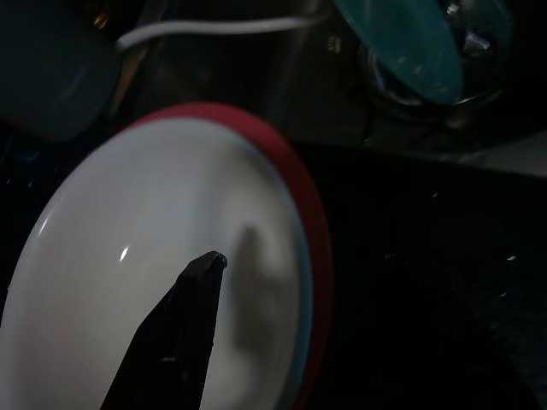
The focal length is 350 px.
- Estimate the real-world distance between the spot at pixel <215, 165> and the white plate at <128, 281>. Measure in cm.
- 8.0 centimetres
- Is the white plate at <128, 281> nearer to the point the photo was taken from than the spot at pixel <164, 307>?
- no
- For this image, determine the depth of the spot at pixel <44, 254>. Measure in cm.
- 17.2 centimetres
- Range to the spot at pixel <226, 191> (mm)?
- 158 millimetres
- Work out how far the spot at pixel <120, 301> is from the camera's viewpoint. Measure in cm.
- 17.9 centimetres
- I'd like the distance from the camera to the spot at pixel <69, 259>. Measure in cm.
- 17.8 centimetres
